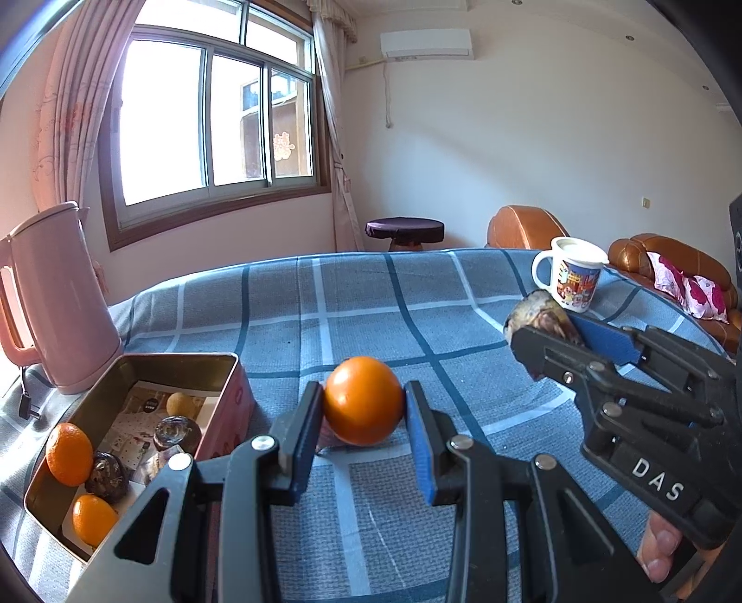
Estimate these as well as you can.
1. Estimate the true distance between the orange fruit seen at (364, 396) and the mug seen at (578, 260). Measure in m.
0.378 m.
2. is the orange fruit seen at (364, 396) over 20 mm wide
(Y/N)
Y.
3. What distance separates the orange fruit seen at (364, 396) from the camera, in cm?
10.4 cm.
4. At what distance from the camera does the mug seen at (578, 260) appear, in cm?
30.6 cm.
